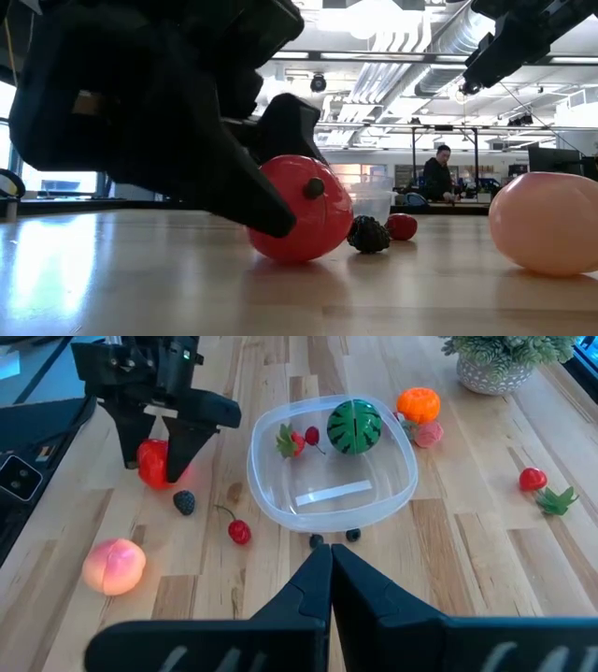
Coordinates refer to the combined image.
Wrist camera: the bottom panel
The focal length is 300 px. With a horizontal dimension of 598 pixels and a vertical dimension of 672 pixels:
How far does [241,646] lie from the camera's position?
0.036 metres

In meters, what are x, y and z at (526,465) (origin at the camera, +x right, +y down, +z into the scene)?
(0.263, -0.048, 0.357)

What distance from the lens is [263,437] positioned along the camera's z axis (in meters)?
0.413

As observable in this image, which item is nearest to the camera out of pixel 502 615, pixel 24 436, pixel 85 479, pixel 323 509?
pixel 502 615

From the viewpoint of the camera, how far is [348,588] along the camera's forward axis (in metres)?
0.077

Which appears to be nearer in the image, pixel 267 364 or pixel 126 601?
pixel 126 601

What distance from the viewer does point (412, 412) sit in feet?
1.234

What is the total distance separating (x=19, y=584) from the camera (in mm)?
313

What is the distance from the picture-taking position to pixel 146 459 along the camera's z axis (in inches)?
13.00

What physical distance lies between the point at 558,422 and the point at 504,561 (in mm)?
237

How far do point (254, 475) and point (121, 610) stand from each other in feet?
0.631

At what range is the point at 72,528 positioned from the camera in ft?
1.146

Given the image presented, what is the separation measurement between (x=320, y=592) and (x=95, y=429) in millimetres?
513

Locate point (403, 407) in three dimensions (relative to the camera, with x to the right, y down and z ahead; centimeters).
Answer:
(12.5, -12.4, 38.3)

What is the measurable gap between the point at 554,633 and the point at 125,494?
42.3 centimetres

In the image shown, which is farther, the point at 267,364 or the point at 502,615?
the point at 267,364

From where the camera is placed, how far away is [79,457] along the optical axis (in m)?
0.418
